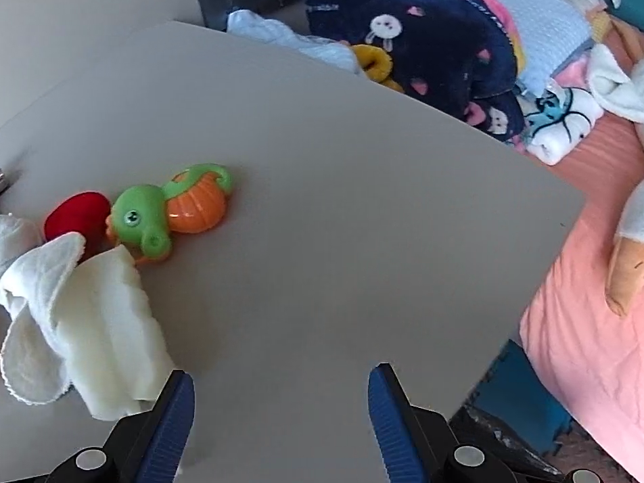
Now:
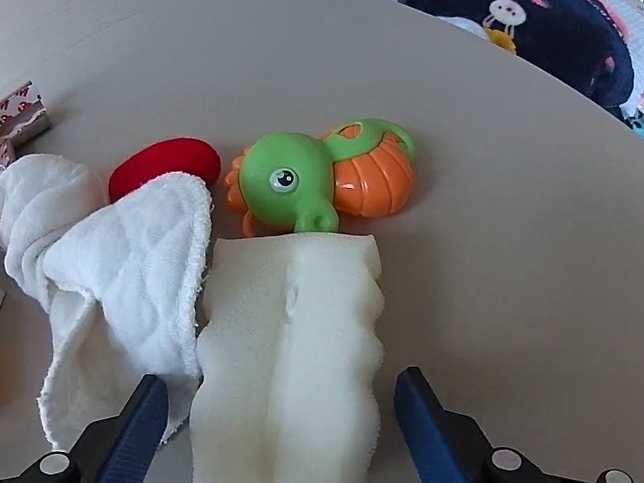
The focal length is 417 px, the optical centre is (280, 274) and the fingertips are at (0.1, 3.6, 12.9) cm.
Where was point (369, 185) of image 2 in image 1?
[188, 213]
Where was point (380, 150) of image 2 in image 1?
[196, 188]
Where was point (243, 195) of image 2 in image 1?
[114, 229]
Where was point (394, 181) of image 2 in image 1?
[205, 208]
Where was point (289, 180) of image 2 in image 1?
[135, 217]
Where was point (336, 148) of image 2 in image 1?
[168, 191]
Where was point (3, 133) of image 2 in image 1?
out of view
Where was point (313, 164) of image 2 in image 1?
[150, 205]
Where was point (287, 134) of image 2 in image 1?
[140, 186]
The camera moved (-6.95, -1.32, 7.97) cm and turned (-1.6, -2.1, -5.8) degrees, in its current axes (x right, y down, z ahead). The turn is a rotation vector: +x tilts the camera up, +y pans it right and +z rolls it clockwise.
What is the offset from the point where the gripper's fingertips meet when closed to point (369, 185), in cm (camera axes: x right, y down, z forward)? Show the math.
Match in image 1: (188, 213)
Lens distortion: small
With the camera's turn undone = (188, 213) rotated by (1.6, 2.1, 5.8) degrees = (211, 193)
Disparity in x = 211 − 369 = -158 px
Pixels from centre = 211 − 280 = -69 px
Depth = (focal length × move right − pixels from centre × move ahead) / disparity = (417 × (-6.95) − (-69) × 7.97) / (-158) = (-2898.15 − (-549.93)) / (-158) = -2348.22 / (-158) = 14.9 cm
Right of the camera ≈ 3.3 cm
Down from the camera ≈ -3.3 cm
Offset = (right, down, depth) − fingertips = (3.3, -3.3, 14.9) − (0.1, 3.6, 12.9) = (3.2, -6.9, 2.0) cm
Between the fingers? no
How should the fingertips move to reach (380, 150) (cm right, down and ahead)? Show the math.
Match in image 1: (196, 188)
Lens distortion: small
With the camera's turn undone = (196, 188) rotated by (1.6, 2.1, 5.8) degrees = (221, 169)
Disparity in x = 221 − 380 = -159 px
Pixels from centre = 221 − 280 = -59 px
Depth = (focal length × move right − pixels from centre × move ahead) / disparity = (417 × (-6.95) − (-59) × 7.97) / (-159) = (-2898.15 − (-470.23)) / (-159) = -2427.92 / (-159) = 15.3 cm
Right of the camera ≈ 3.9 cm
Down from the camera ≈ -4.8 cm
Offset = (right, down, depth) − fingertips = (3.9, -4.8, 15.3) − (0.1, 3.6, 12.9) = (3.8, -8.4, 2.4) cm
Between the fingers? no
